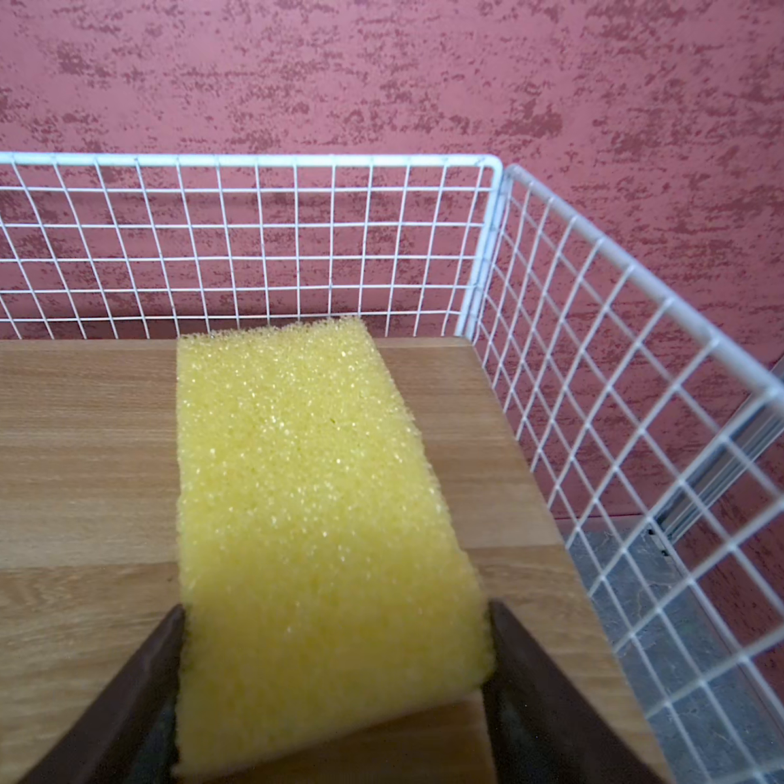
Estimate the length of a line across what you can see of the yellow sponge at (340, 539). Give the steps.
True span ≈ 6.0 cm
Opposite edges: (178, 558), (453, 526)
Span in pixels = sqrt((453 - 178)^2 + (558 - 526)^2) = 277 px
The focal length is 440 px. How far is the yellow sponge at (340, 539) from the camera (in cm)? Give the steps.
Distance from the camera = focal length * true span / span in pixels = 440 * 6.0 / 277 = 9.5 cm
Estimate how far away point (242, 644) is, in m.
0.082
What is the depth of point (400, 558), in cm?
9.2
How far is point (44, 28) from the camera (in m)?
0.238
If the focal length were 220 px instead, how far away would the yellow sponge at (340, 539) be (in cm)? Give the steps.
Distance from the camera = focal length * true span / span in pixels = 220 * 6.0 / 277 = 4.8 cm
